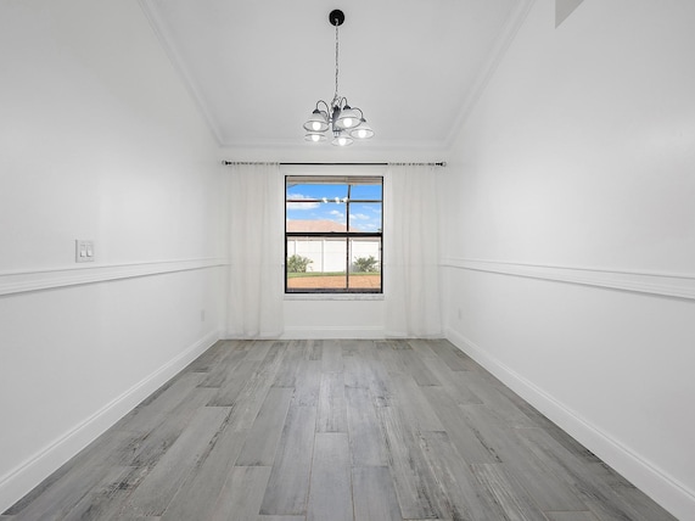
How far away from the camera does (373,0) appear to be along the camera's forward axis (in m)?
2.71

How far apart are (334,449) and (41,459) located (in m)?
1.42

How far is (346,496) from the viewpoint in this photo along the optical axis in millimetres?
1612

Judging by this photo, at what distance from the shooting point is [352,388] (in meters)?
2.90

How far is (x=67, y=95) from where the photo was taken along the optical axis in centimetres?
186

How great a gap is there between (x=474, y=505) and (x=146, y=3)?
3.65 meters

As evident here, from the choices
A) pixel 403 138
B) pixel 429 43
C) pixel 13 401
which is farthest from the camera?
pixel 403 138

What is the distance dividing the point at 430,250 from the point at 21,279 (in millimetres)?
3848

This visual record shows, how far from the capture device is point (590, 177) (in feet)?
6.87

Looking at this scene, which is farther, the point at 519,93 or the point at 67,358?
the point at 519,93

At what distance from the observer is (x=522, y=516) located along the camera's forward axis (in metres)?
1.51

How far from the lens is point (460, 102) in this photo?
3.82 metres

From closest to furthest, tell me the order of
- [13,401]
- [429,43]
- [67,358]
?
[13,401], [67,358], [429,43]

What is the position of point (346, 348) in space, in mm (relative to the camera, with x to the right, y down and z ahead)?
(-20, 995, 4092)

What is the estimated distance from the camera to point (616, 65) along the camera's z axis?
1.92 m

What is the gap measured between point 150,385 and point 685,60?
3.60 meters

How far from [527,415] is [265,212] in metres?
3.33

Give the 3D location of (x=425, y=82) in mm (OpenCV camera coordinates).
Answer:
(748, -1725, 3545)

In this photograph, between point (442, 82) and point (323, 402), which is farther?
point (442, 82)

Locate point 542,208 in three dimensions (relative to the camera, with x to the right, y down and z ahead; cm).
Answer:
(135, -36, 258)

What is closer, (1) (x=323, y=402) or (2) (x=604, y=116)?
(2) (x=604, y=116)

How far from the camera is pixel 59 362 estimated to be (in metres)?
1.81

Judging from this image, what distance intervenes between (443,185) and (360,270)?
1.50 m
